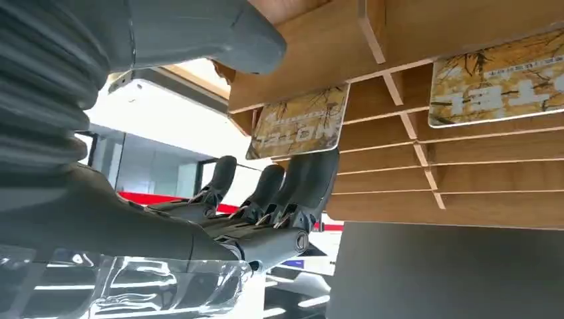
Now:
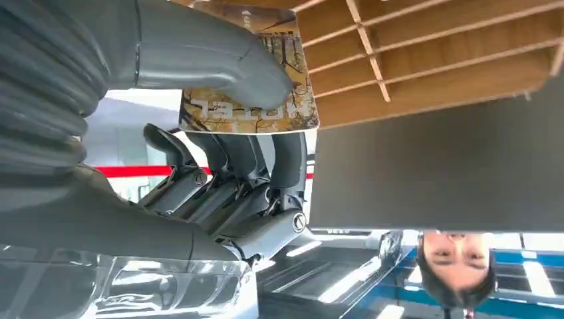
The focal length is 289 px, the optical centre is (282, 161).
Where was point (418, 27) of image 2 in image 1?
[481, 152]
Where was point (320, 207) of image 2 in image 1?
[341, 299]
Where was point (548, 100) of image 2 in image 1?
out of view
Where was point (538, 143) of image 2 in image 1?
out of view
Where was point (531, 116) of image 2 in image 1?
out of view
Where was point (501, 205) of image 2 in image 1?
out of view
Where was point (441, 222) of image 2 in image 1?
out of view
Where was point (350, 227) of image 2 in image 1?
out of view
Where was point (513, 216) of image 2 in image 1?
out of view
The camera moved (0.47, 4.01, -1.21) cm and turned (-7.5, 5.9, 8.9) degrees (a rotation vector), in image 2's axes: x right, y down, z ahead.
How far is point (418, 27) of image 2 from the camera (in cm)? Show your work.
In image 1: (481, 152)
Lens distortion: small
Without the rotation = (481, 152) rotated by (7.5, -5.9, -8.9) degrees = (437, 88)
Parallax in y = 88 - 27 = 61 px
Pixels from centre = 88 - 161 = -73 px
Depth = (focal length × move down - pixels from centre × move ahead) / parallax = (289 × 4.01 - (-73) × (-1.21)) / 61 = (1158.89 - 88.33) / 61 = 1070.56 / 61 = 17.6 cm
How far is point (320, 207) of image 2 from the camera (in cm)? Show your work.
In image 1: (341, 299)
Lens distortion: small
Without the rotation = (341, 299) rotated by (7.5, -5.9, -8.9) degrees = (325, 246)
Parallax in y = 246 - 207 = 39 px
Pixels from centre = 246 - 161 = 85 px
Depth = (focal length × move down - pixels from centre × move ahead) / parallax = (289 × 4.01 - 85 × (-1.21)) / 39 = (1158.89 - (-102.85)) / 39 = 1261.74 / 39 = 32.4 cm
